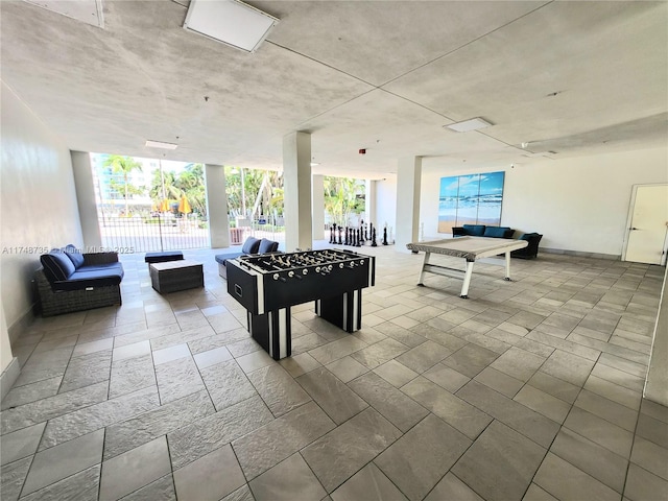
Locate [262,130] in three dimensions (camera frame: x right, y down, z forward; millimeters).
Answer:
(-1341, -2242, 5090)

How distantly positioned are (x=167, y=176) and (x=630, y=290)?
21381mm

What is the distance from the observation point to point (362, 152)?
6.95m

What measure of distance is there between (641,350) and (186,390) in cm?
450

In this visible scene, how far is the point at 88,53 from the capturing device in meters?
2.58

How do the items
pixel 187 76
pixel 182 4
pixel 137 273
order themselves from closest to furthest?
pixel 182 4, pixel 187 76, pixel 137 273

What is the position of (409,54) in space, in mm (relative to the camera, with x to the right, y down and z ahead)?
(720, -1862, 2582)

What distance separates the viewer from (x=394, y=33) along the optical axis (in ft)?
7.47

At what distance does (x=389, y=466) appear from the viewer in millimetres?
1576

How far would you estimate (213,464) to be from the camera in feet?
5.15

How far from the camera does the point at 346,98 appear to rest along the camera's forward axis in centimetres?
362

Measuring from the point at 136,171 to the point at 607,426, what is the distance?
21224mm

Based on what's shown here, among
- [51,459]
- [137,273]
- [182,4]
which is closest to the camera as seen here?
[51,459]

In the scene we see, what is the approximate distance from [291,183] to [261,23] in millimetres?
3323

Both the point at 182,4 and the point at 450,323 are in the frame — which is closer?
the point at 182,4

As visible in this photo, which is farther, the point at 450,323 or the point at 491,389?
the point at 450,323

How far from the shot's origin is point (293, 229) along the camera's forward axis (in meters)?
5.59

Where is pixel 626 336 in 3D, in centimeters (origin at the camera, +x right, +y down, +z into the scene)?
(341, 100, 316)

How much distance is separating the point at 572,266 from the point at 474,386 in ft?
21.8

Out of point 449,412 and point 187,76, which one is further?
point 187,76

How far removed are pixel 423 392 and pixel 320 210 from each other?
9.84 m

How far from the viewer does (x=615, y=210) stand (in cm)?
743

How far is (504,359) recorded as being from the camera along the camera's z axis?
8.77ft
